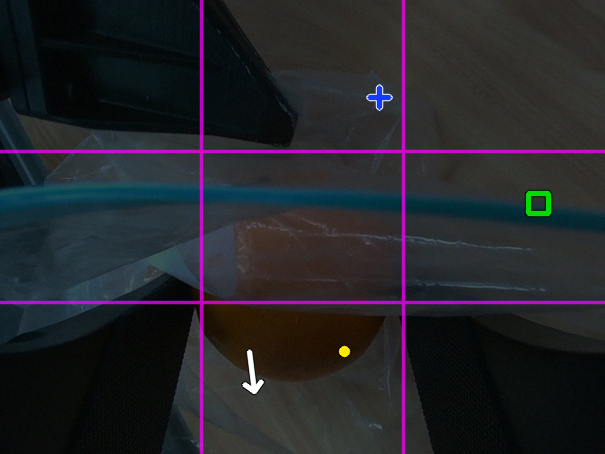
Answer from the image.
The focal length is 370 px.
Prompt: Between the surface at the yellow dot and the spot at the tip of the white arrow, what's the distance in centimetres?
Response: 10.1cm

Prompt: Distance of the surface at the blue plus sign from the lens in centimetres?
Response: 16.5cm

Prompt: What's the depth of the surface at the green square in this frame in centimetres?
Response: 13.8cm

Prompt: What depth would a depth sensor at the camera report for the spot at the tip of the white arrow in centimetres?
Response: 19.1cm

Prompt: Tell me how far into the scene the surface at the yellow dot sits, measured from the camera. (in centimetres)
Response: 11.0cm

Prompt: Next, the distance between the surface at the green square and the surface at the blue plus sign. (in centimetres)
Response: 7.9cm

